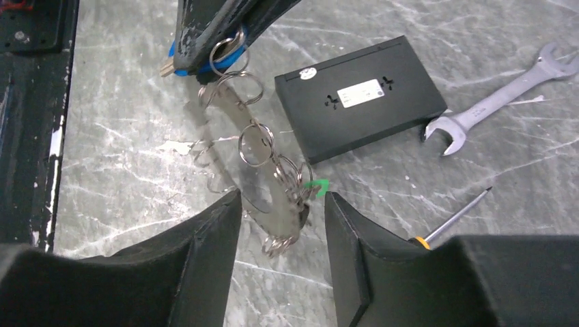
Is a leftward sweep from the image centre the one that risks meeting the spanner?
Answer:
No
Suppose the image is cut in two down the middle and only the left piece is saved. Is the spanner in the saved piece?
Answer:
No
